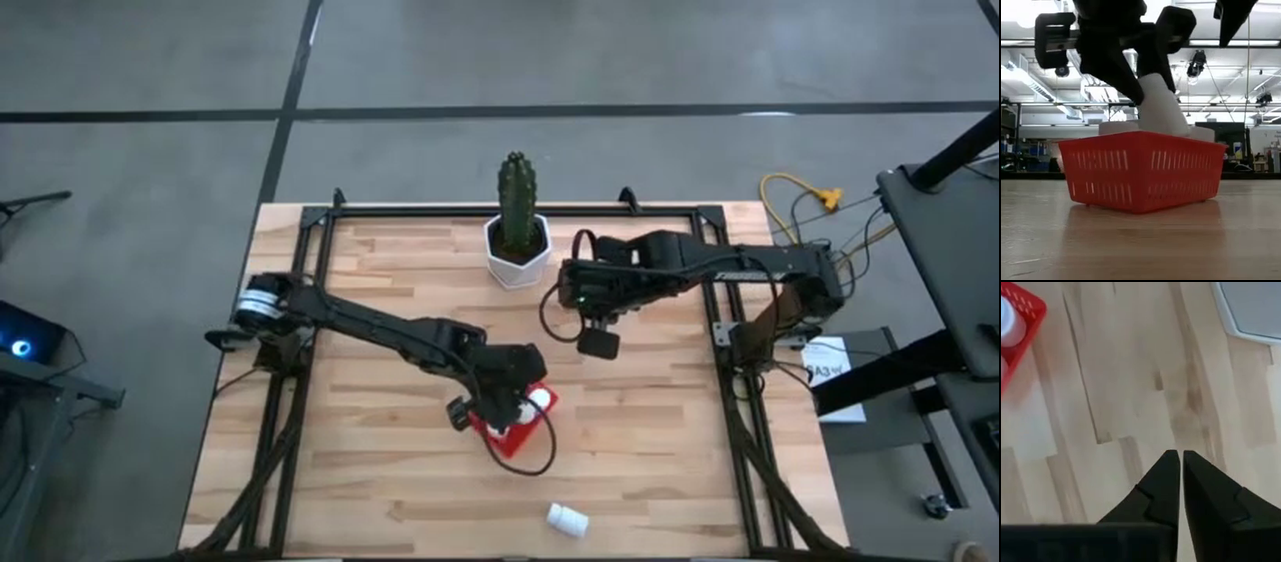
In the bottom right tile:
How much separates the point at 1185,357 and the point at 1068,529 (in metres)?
0.324

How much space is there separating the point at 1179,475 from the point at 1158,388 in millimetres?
261

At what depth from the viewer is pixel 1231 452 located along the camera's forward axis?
360 millimetres

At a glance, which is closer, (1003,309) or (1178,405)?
(1003,309)

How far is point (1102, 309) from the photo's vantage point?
324mm

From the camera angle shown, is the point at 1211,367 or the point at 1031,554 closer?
the point at 1031,554

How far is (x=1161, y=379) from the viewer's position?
13.37 inches

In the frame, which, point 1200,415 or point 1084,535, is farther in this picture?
point 1200,415

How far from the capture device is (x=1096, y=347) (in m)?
0.326

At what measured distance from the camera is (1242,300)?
0.285 m

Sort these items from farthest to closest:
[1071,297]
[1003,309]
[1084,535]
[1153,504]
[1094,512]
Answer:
[1094,512]
[1071,297]
[1003,309]
[1153,504]
[1084,535]

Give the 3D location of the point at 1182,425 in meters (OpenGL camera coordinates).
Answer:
(0.050, -0.003, -0.348)

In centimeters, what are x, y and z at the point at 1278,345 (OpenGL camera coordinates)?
(17.4, 9.7, -35.9)

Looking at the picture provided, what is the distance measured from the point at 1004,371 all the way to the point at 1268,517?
0.861ft

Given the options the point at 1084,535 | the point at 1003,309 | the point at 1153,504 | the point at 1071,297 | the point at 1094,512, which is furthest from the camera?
the point at 1094,512

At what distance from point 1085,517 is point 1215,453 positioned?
169 mm

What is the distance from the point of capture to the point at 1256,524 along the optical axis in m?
0.056

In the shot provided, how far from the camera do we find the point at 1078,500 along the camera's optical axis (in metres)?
0.336

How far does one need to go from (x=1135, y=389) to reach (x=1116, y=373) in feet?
0.091

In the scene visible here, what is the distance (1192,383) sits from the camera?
0.346 meters

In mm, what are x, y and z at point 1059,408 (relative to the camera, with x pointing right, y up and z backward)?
(-88, 16, -326)

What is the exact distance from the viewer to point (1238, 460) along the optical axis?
362mm

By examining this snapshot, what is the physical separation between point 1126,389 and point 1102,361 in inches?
1.55
